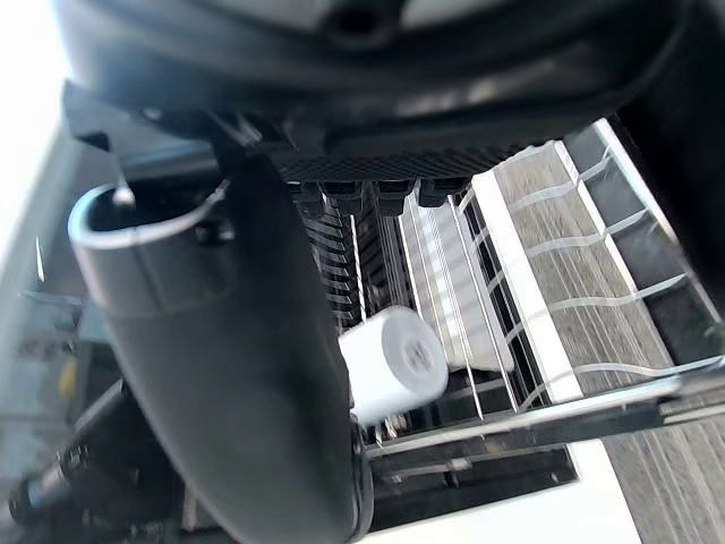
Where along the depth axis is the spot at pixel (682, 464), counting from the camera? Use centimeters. Close to 45.9 centimeters.
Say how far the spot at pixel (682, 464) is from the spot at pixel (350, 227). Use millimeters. About 561 millimeters, straight-line.
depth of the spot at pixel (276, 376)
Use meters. 0.054 meters from the camera.
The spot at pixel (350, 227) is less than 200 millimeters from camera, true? no
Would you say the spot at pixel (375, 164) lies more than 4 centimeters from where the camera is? yes
